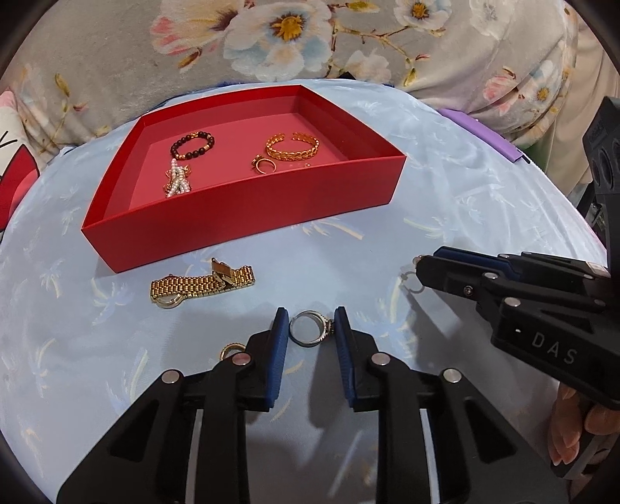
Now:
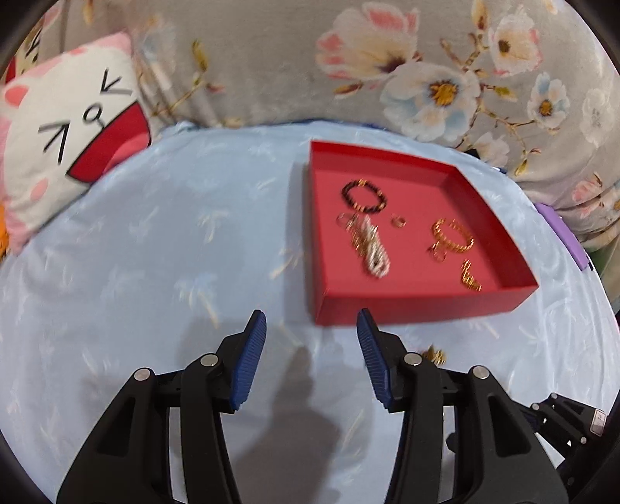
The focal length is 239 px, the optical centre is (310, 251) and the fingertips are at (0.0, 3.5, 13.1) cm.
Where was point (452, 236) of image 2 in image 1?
[292, 147]
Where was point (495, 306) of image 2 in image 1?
[347, 198]
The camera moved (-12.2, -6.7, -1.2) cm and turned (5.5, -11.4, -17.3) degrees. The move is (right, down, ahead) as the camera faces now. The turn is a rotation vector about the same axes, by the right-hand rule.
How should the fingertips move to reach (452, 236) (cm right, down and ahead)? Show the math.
In image 1: (292, 147)
Lens distortion: too large to triangulate
Estimated depth: about 27.1 cm
Right of the camera: about 18.5 cm
Down from the camera: about -2.0 cm
From the fingertips = (right, down, depth) - fingertips = (18.5, -2.0, 27.1) - (0.0, 3.5, 13.1) = (18.5, -5.5, 14.0) cm
Between the fingers? no
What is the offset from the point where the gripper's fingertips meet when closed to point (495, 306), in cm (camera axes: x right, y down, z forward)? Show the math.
In image 1: (347, 198)
Lens distortion: too large to triangulate
Estimated depth: about 17.8 cm
Right of the camera: about 18.2 cm
Down from the camera: about 5.4 cm
From the fingertips = (right, down, depth) - fingertips = (18.2, 5.4, 17.8) - (0.0, 3.5, 13.1) = (18.2, 1.9, 4.7) cm
Between the fingers? no
